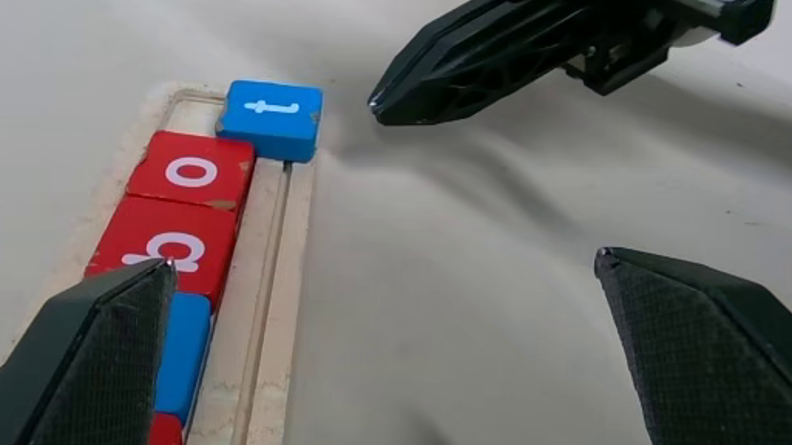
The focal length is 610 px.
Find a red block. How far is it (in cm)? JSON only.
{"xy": [196, 170], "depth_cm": 18.0}
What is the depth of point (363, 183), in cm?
20.1
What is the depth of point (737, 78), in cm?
30.6
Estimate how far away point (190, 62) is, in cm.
24.2
